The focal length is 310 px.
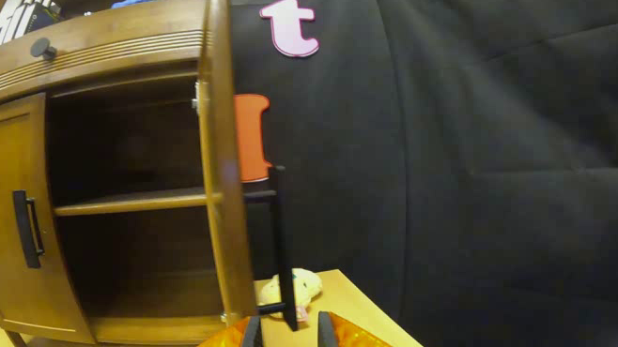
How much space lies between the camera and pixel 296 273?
0.81 meters

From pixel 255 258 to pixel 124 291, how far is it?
483 mm

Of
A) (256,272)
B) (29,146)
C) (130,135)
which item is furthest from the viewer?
(256,272)

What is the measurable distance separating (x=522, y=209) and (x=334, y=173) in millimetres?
652

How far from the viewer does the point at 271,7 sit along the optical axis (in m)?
1.00

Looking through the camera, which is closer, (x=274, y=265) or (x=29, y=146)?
(x=29, y=146)

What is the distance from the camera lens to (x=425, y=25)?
97.0 cm

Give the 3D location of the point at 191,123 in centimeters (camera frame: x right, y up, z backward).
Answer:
(-32.1, 16.1, -76.6)

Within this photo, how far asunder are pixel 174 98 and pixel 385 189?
2.677 ft

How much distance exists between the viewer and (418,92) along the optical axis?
104.9cm

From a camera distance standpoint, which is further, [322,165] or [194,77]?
[322,165]

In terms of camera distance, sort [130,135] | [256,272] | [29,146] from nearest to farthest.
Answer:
[29,146] → [130,135] → [256,272]

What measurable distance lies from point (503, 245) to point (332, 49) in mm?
980

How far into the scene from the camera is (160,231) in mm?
786

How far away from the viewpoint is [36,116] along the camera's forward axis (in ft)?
1.10

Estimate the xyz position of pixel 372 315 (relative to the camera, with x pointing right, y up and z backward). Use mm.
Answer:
(164, -390, -645)

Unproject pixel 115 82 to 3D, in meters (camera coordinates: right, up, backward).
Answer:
(-0.305, 0.174, -0.386)

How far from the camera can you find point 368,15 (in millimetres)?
1121

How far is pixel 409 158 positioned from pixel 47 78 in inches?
44.60

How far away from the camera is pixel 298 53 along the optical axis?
1.04 m

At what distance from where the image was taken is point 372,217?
1097 millimetres

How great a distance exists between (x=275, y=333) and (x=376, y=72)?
107.8cm
